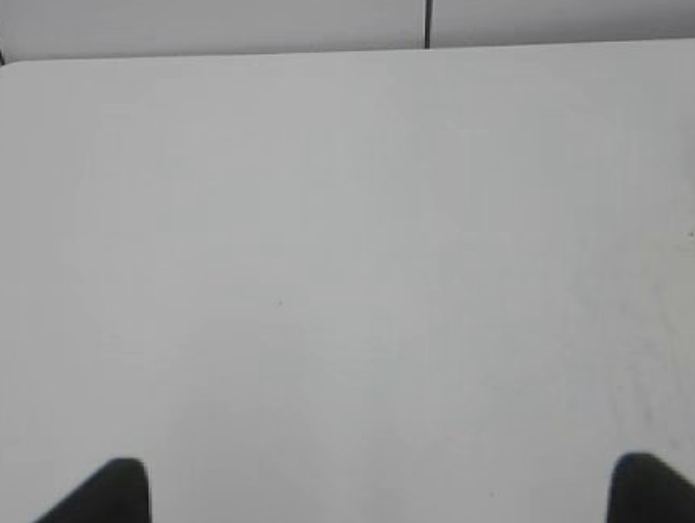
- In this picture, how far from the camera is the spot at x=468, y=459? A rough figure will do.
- 403 millimetres
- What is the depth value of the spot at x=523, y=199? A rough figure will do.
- 549 millimetres
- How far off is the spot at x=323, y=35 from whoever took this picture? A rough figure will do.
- 707 millimetres
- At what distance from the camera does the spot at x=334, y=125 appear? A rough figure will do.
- 619 millimetres
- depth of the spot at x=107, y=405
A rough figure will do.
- 435 millimetres
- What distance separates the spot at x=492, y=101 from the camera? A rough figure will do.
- 639 millimetres
